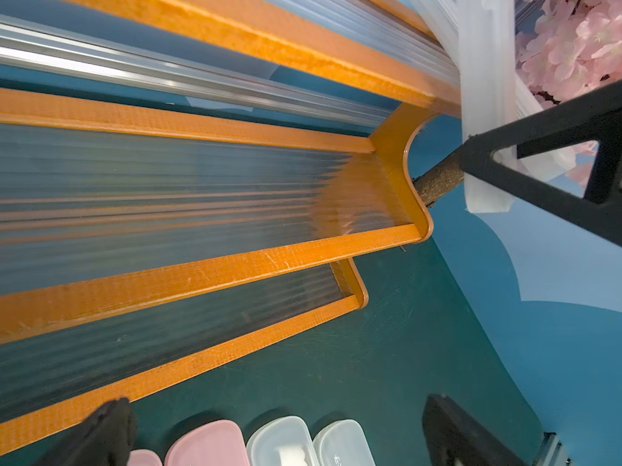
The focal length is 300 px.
| the pink case @ (208, 454) up/down from approach axis (gripper frame) (m) | down 0.211 |
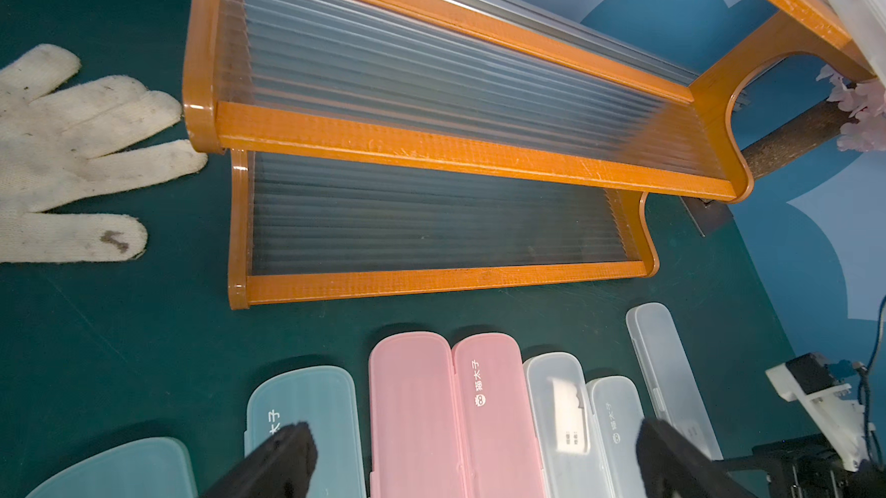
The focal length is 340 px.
| the pink case @ (457, 458) up/down from approach axis (gripper frame) (m) | down 0.200 |
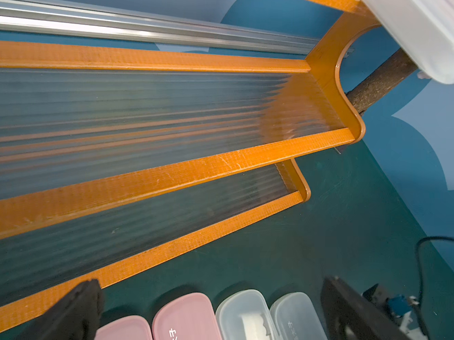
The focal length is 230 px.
| the pink case @ (185, 320) up/down from approach axis (gripper frame) (m) | down 0.198 |
